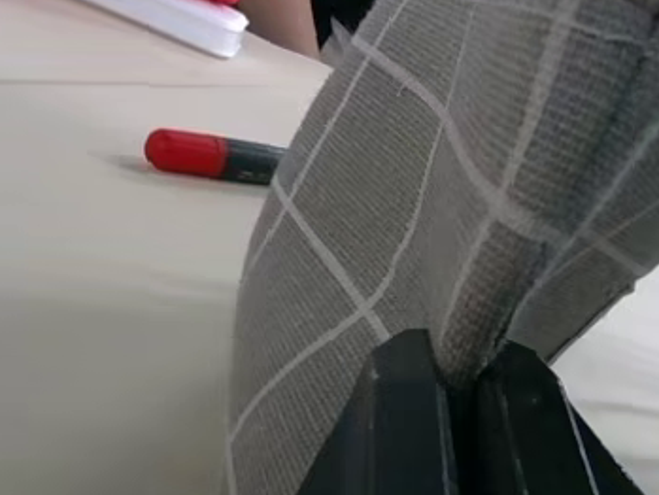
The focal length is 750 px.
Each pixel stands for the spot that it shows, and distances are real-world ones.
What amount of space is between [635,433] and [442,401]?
241 millimetres

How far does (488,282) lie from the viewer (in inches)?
3.06

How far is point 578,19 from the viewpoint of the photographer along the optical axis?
0.075m

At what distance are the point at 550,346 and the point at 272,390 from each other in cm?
5.1

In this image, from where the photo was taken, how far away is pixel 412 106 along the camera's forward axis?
13.0 centimetres

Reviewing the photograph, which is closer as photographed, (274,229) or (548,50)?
(548,50)

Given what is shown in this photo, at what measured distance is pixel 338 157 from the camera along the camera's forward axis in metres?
0.147

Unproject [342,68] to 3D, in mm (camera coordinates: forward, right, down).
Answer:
(162, 3, -38)

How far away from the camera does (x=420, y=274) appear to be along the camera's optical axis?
0.347ft

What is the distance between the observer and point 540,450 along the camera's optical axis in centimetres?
6.5

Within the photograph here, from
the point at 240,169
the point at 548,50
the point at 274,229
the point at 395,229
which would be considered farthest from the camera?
the point at 240,169

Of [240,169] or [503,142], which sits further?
[240,169]

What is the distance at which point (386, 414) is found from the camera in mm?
70

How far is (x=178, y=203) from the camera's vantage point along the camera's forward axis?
311mm

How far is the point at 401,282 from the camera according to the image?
4.42 inches

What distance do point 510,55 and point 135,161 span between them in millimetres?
274

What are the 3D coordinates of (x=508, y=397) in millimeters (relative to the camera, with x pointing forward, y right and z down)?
(71, 18, 15)

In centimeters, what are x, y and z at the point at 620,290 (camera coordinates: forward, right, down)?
(9.5, 3.8, 0.6)

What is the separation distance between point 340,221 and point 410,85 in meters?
0.027

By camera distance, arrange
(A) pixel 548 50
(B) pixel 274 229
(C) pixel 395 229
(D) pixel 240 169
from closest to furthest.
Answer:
(A) pixel 548 50, (C) pixel 395 229, (B) pixel 274 229, (D) pixel 240 169

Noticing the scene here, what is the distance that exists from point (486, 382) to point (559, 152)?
0.025 m

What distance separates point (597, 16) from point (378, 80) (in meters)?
0.073

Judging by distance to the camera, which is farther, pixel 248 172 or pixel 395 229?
pixel 248 172
